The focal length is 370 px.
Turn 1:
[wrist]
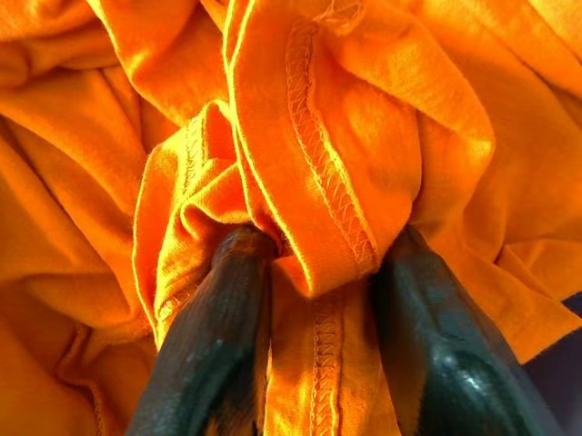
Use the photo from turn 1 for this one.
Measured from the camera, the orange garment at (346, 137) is seven centimetres away.
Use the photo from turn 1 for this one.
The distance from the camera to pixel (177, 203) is nine centimetres.
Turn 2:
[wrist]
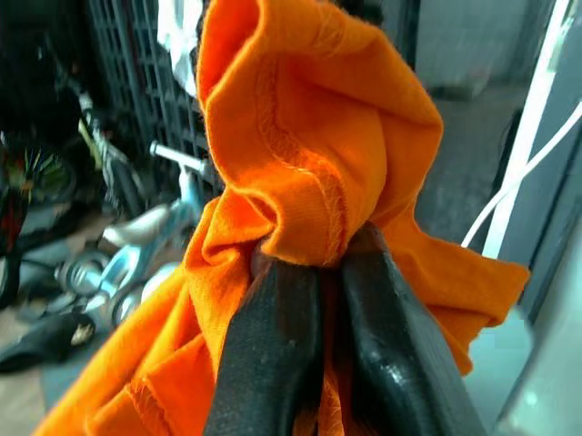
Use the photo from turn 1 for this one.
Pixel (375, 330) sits eight centimetres from the camera.
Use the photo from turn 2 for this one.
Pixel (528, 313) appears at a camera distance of sixty-four centimetres.
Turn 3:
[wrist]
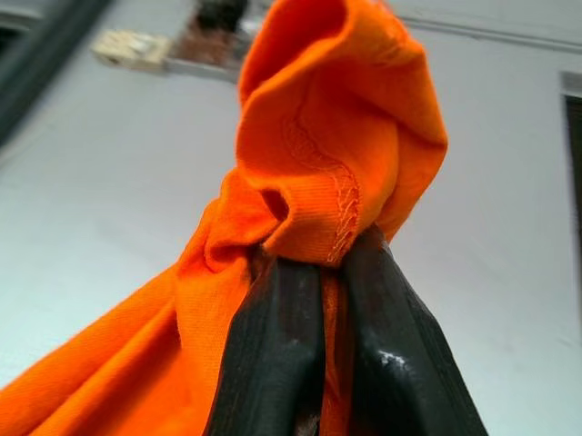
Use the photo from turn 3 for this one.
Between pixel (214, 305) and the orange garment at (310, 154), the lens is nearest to the orange garment at (310, 154).
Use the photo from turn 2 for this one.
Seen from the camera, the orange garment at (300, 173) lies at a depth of seven centimetres.
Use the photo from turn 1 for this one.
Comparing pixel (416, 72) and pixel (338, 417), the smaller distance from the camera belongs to pixel (416, 72).
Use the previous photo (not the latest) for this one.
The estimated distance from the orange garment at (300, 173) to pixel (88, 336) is one hundred thirty centimetres.
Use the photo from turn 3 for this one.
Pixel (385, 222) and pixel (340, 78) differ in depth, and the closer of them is pixel (340, 78).
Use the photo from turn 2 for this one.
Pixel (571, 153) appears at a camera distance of forty-nine centimetres.
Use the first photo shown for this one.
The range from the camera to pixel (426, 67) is seven centimetres.
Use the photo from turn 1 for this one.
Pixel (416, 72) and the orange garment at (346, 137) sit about two centimetres from each other.
